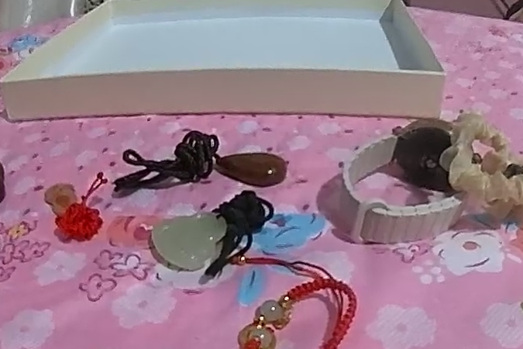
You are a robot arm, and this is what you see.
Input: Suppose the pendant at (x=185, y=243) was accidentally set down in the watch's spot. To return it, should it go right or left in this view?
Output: Left.
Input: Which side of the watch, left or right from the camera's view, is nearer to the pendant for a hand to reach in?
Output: Left.
